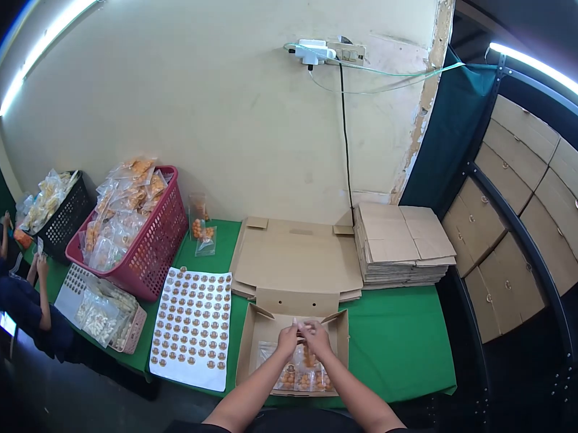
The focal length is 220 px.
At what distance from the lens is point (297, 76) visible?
60.7cm

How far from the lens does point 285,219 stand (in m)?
1.03

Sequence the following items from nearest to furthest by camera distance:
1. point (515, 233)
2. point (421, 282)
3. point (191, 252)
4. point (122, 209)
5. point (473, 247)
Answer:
1. point (515, 233)
2. point (473, 247)
3. point (122, 209)
4. point (421, 282)
5. point (191, 252)

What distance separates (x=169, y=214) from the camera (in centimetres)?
81.3

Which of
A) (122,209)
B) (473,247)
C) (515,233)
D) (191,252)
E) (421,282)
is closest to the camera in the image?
(515,233)

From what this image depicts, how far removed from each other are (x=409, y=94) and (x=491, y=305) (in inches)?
31.94

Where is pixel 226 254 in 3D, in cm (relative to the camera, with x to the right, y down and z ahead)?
(-27.1, 16.6, 92.6)

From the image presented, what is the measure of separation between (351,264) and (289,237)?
0.28 metres

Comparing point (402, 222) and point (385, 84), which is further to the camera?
point (402, 222)

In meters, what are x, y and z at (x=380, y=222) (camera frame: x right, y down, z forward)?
(0.369, 0.026, 0.849)

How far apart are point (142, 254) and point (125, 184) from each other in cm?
34.0

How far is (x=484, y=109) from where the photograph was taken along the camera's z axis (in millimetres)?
475

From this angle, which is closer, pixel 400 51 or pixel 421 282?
pixel 400 51

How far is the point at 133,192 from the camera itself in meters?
0.73

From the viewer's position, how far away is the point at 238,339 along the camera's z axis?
67.7cm

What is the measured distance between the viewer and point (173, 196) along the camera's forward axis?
828 mm

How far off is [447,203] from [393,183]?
291 mm

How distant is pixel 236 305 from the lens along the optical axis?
30.17 inches

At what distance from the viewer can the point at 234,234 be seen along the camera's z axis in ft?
3.28

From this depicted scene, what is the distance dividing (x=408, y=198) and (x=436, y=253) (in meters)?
0.28

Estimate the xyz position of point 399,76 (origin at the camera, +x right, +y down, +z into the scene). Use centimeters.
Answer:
(34.2, -44.5, 53.3)

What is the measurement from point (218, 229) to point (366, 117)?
79.3cm

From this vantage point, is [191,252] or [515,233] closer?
[515,233]
